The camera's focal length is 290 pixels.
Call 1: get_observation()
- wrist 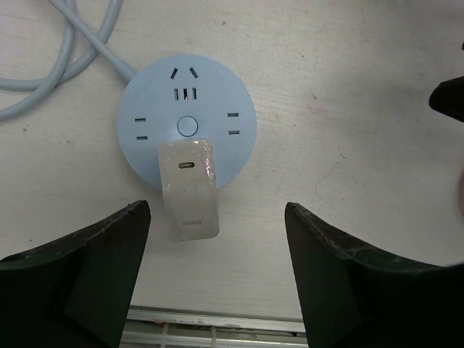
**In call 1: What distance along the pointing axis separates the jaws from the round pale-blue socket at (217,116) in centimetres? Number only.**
8.2

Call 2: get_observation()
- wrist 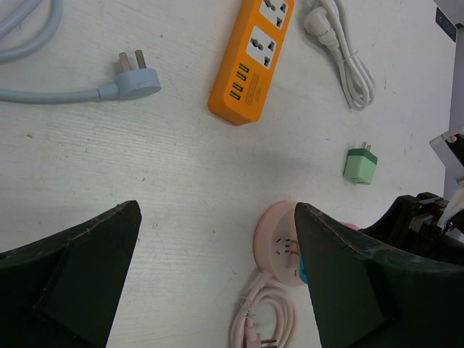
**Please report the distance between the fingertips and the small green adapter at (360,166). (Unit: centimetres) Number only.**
33.0

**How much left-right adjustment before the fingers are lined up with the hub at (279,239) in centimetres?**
6.5 to the right

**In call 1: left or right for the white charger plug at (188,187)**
left

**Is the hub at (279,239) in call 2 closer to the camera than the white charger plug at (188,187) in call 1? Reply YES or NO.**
NO

